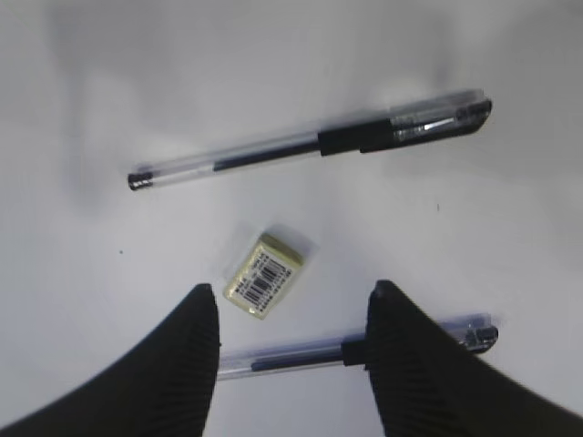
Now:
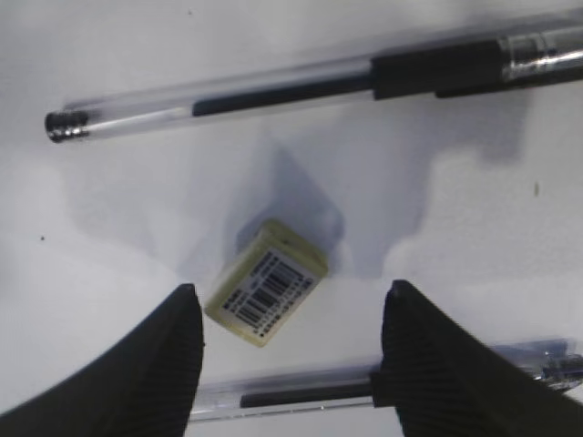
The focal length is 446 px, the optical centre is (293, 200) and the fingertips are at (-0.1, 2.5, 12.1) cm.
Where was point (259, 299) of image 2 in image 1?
[258, 285]
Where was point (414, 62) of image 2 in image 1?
[341, 133]
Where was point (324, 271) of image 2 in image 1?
[300, 264]
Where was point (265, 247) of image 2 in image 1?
[259, 250]
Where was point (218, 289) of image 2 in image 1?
[230, 279]
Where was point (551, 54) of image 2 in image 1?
[422, 125]
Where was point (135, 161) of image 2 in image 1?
[180, 200]
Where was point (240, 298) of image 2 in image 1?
[246, 284]
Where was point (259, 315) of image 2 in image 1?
[258, 296]
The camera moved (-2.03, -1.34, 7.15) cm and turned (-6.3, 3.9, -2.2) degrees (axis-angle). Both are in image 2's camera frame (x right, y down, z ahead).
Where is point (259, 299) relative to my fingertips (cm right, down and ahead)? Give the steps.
Match in image 1: (258, 285)
Lens distortion: small
With the camera's turn undone = (258, 285) rotated by (6.3, -3.9, 2.2) degrees = (226, 234)
Disparity in y = 234 - 299 = -65 px
Pixels from centre = 234 - 200 = 34 px
Depth = (focal length * move down - pixels from centre * move ahead) / disparity = (446 * (-1.34) - 34 * 7.15) / (-65) = (-597.64 - 243.1) / (-65) = -840.74 / (-65) = 12.9 cm
Right of the camera = (x - centre x) * depth / focal length = (259 - 293) * 12.9 / 446 = -1.0 cm
Down from the camera = (y - centre y) * depth / focal length = (299 - 200) * 12.9 / 446 = 2.9 cm
Offset = (right, down, depth) - fingertips = (-1.0, 2.9, 12.9) - (-0.1, 2.5, 12.1) = (-0.9, 0.4, 0.8) cm
Between the fingers? maybe
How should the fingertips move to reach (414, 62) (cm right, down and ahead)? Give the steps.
Match in image 1: (341, 133)
Lens distortion: small
With the camera's turn undone = (341, 133) rotated by (6.3, -3.9, 2.2) degrees = (315, 84)
Disparity in x = 315 - 414 = -99 px
Pixels from centre = 315 - 293 = 22 px
Depth = (focal length * move right - pixels from centre * move ahead) / disparity = (446 * (-2.03) - 22 * 7.15) / (-99) = (-905.38 - 157.3) / (-99) = -1062.68 / (-99) = 10.7 cm
Right of the camera = (x - centre x) * depth / focal length = (414 - 293) * 10.7 / 446 = 2.9 cm
Down from the camera = (y - centre y) * depth / focal length = (62 - 200) * 10.7 / 446 = -3.3 cm
Offset = (right, down, depth) - fingertips = (2.9, -3.3, 10.7) - (-0.1, 2.5, 12.1) = (3.0, -5.8, -1.4) cm
Between the fingers? no
